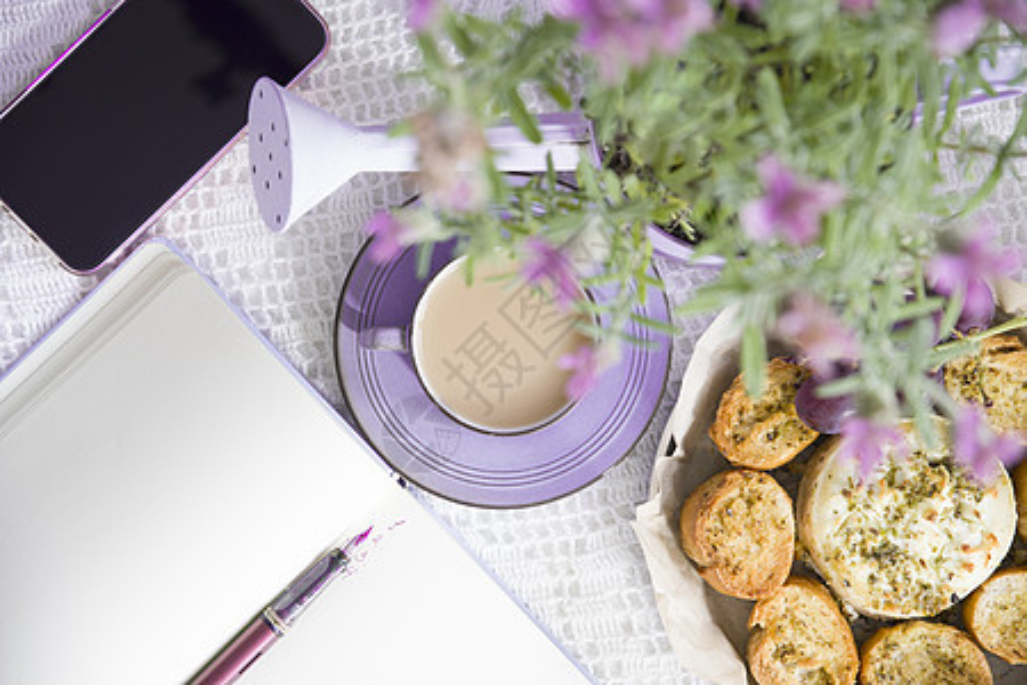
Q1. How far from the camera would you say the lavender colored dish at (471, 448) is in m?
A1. 0.663 m

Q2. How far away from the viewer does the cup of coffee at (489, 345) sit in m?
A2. 0.661 m

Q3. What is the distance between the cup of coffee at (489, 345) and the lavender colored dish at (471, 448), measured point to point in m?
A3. 0.045 m

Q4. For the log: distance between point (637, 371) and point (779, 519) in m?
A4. 0.085 m

